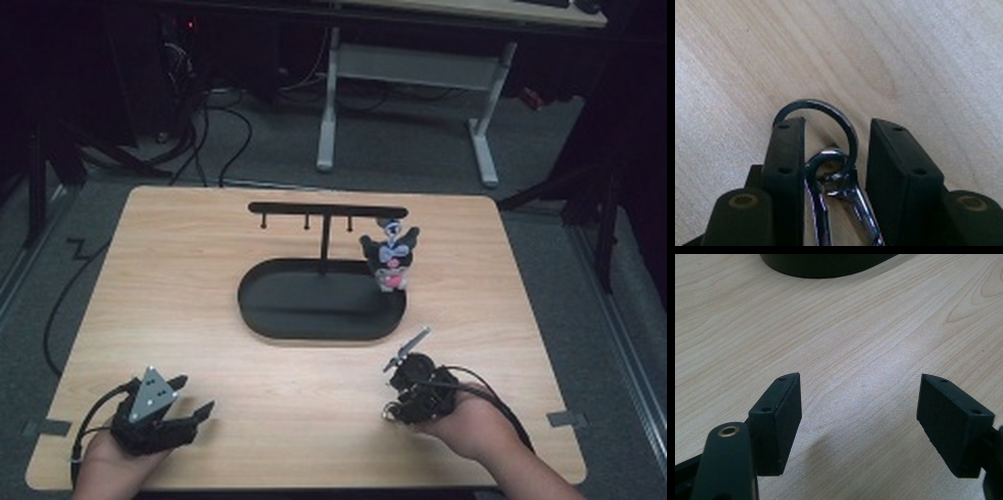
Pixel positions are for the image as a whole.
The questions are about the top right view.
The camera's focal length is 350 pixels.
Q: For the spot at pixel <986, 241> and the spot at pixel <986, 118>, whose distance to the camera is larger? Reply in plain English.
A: Probably the spot at pixel <986, 118>.
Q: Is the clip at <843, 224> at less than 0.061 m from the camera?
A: No
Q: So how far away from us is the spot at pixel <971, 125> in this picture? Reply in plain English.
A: Around 0.125 m.
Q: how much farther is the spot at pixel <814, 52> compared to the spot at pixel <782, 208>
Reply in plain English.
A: The spot at pixel <814, 52> is 0.049 m farther back.
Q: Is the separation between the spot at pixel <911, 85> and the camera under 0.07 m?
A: No
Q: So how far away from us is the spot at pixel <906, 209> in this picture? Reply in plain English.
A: Depth: 0.076 m.
